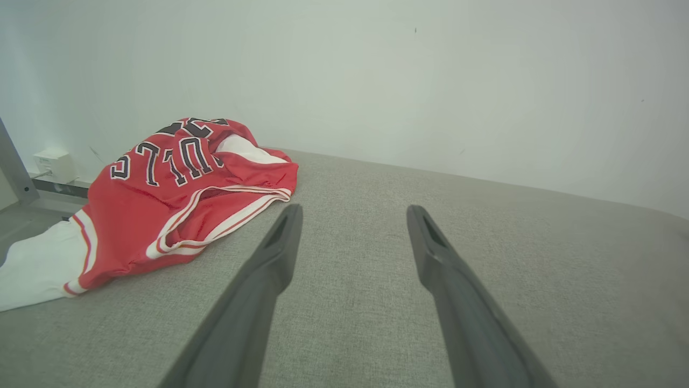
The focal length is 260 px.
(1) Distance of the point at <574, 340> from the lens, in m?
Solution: 0.217 m
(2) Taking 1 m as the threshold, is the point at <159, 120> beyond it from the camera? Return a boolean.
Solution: False
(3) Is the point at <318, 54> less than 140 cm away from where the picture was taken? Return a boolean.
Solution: True
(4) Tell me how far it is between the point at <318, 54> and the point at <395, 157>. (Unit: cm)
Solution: 30.6 cm
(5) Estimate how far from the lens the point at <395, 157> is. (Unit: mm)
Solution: 678 mm
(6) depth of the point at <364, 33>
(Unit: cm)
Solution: 55.1 cm
